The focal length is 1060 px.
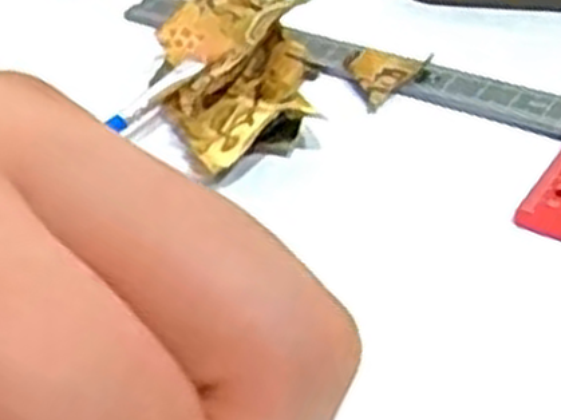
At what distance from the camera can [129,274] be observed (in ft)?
0.389

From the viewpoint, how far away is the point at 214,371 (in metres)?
0.117

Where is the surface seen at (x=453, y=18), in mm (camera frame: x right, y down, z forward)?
(55, -61, 331)

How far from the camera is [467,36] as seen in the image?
1.078 feet

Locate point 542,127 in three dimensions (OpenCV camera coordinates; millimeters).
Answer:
(69, -22, 272)

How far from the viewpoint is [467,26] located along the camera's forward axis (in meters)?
0.328

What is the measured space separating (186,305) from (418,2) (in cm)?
24.0

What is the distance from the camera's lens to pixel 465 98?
28.2cm

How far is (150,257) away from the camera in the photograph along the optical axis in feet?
0.392

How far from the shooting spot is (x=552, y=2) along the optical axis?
32.0cm

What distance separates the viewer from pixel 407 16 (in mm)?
343

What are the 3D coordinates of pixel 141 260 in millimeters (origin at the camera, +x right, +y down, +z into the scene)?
(-15, 5, 119)

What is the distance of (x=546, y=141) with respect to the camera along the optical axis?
0.272 metres
